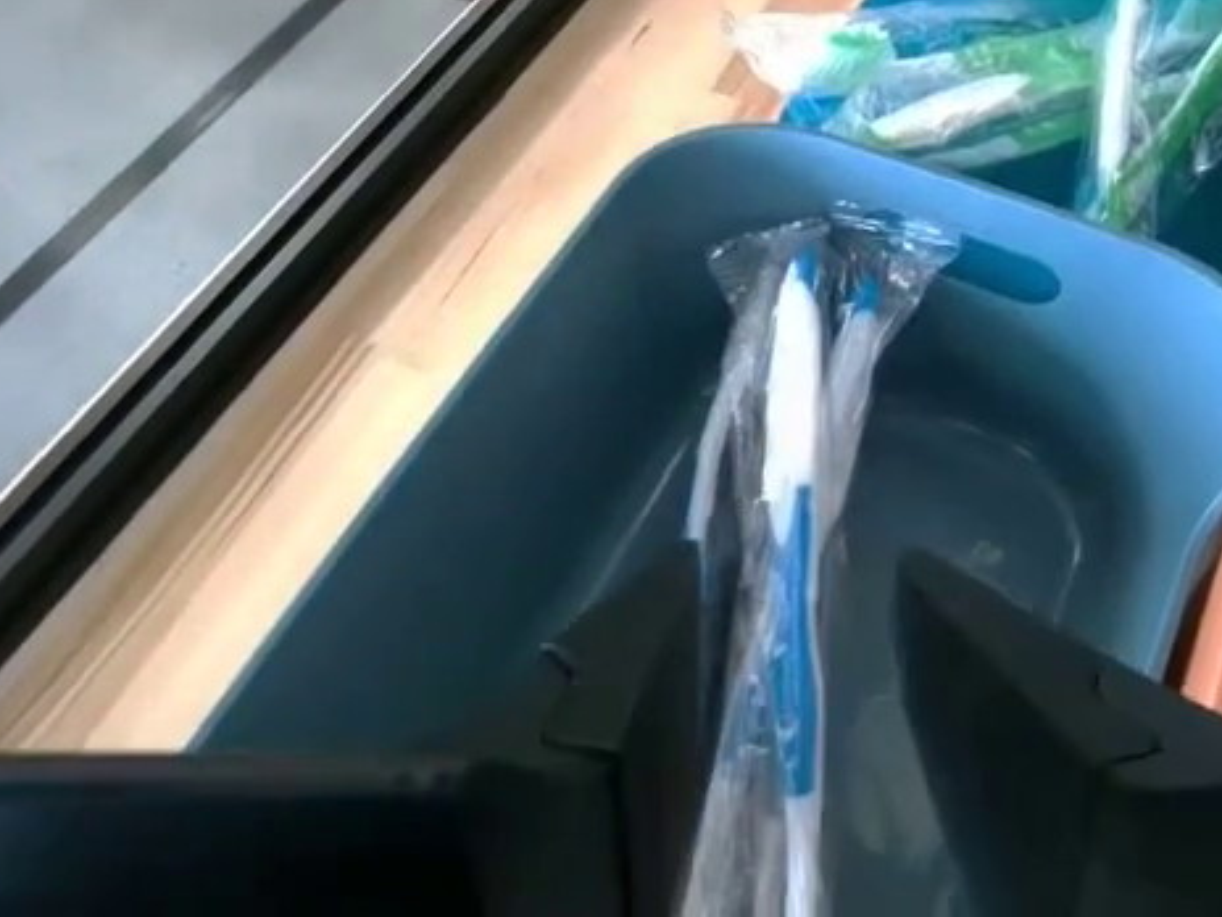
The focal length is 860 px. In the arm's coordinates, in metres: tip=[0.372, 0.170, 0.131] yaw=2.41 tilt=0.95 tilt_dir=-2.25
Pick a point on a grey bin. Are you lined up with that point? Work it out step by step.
Grey bin: pixel (535, 444)
Going straight down, the gripper lands at: (801, 748)
Error right in the picture ≈ -0.055 m
Error up in the picture ≈ 0.062 m
Picture right, in the arm's axes = (cos(yaw), sin(yaw)) = (cos(2.41), sin(2.41)) = (-0.744, 0.668)
Picture up, in the arm's axes = (-sin(yaw), cos(yaw)) = (-0.668, -0.744)
Move = error right × picture right + error up × picture up = -0.055 × (-0.744, 0.668) + 0.062 × (-0.668, -0.744) = (0.000, -0.083) m
Target = tip + move = (0.372, 0.170) + (0.000, -0.083) = (0.372, 0.087) m
Distance to move = √(0.000² + (-0.083)²) = 0.083 m
Lined up (within 0.02 m)? 0.083 ≥ 0.02, so no
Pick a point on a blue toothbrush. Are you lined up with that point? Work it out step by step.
Blue toothbrush: pixel (783, 499)
Going straight down, the gripper lands at: (801, 748)
Error right in the picture ≈ -0.001 m
Error up in the picture ≈ 0.049 m
Picture right, in the arm's axes = (cos(yaw), sin(yaw)) = (cos(2.41), sin(2.41)) = (-0.744, 0.668)
Picture up, in the arm's axes = (-sin(yaw), cos(yaw)) = (-0.668, -0.744)
Move = error right × picture right + error up × picture up = -0.001 × (-0.744, 0.668) + 0.049 × (-0.668, -0.744) = (-0.032, -0.037) m
Target = tip + move = (0.372, 0.170) + (-0.032, -0.037) = (0.340, 0.133) m
Distance to move = √((-0.032)² + (-0.037)²) = 0.049 m
Lined up (within 0.02 m)? 0.049 ≥ 0.02, so no
